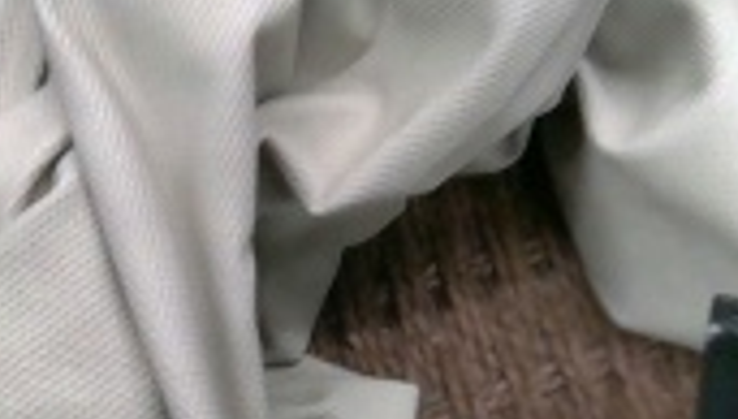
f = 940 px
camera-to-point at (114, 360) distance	12.3 centimetres.
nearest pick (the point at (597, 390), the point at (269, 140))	The point at (269, 140).
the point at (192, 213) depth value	13.2 centimetres.
